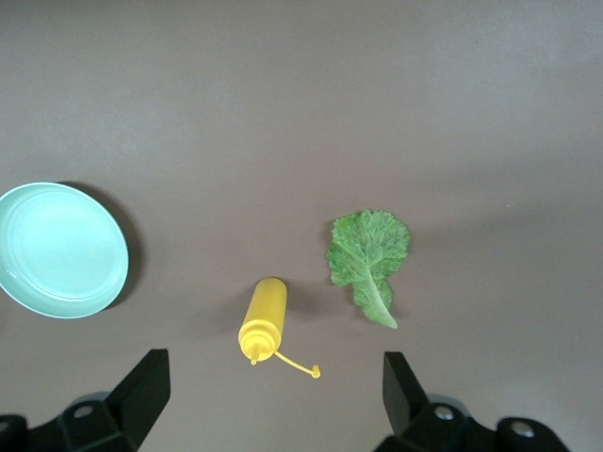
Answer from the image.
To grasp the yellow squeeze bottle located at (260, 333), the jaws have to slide left.
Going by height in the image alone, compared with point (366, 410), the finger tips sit higher.
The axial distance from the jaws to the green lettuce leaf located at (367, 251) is 33.7 cm.
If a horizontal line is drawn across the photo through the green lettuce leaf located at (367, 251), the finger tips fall below it.
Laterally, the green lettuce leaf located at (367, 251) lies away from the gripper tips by 10.2 cm right.
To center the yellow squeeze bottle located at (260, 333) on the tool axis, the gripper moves 3.4 cm left and 8.1 cm down.
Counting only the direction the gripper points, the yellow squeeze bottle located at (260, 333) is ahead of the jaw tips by 22.1 cm.
